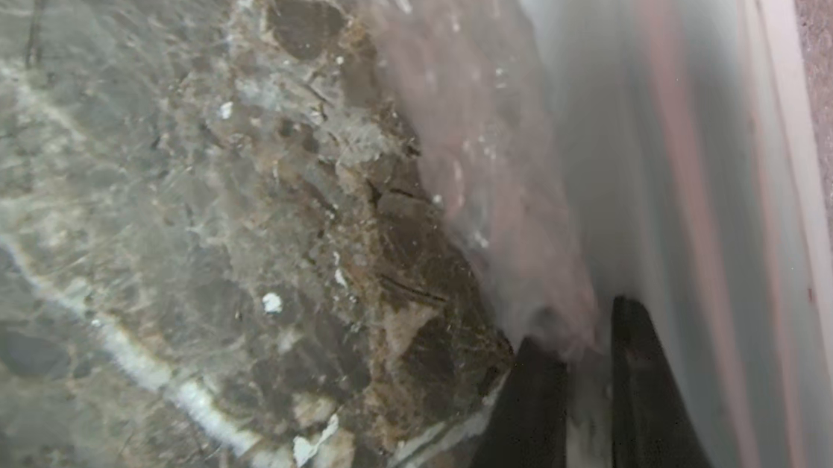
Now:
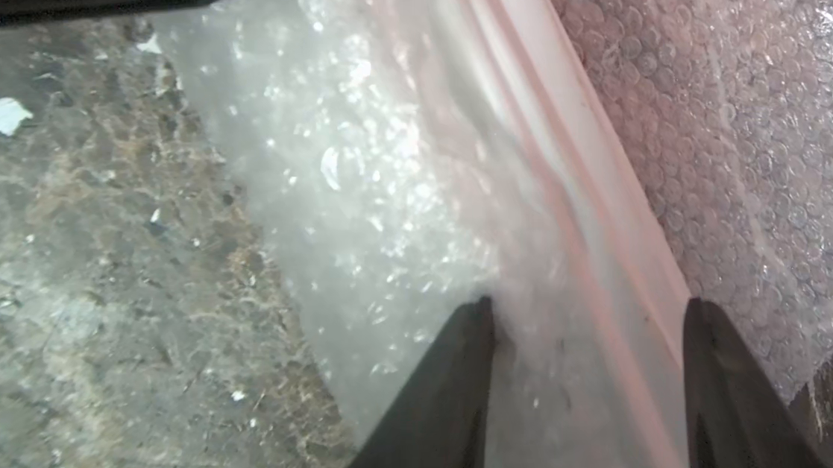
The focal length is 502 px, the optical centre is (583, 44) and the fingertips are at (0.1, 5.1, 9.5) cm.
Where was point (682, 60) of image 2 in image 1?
out of view
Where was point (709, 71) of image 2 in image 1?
out of view
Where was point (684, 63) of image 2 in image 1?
out of view
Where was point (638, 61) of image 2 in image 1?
[819, 37]
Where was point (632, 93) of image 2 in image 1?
[813, 65]
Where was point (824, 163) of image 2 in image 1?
out of view
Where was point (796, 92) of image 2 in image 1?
out of view
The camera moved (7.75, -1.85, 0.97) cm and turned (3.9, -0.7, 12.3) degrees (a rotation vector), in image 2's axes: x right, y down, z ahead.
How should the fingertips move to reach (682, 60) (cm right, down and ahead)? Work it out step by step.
Match in image 1: out of view, so can't triangulate
Depth by eye ≈ 19.2 cm
Right of the camera = (x − centre x) × depth ÷ focal length = (682 − 583) × 19.2 ÷ 502 = 3.8 cm
Down from the camera = (y − centre y) × depth ÷ focal length = (60 − 44) × 19.2 ÷ 502 = 0.6 cm
Offset = (right, down, depth) − fingertips = (3.8, 0.6, 19.2) − (0.1, 5.1, 9.5) = (3.7, -4.5, 9.7) cm
Would closing now pinch that exact spot? no
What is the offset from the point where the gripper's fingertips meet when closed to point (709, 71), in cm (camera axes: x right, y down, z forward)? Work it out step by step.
Match in image 1: out of view, so can't triangulate
Depth by eye ≈ 19.7 cm
Right of the camera = (x − centre x) × depth ÷ focal length = (709 − 583) × 19.7 ÷ 502 = 4.9 cm
Down from the camera = (y − centre y) × depth ÷ focal length = (71 − 44) × 19.7 ÷ 502 = 1.1 cm
Offset = (right, down, depth) − fingertips = (4.9, 1.1, 19.7) − (0.1, 5.1, 9.5) = (4.8, -4.0, 10.2) cm
Would closing now pinch that exact spot? no
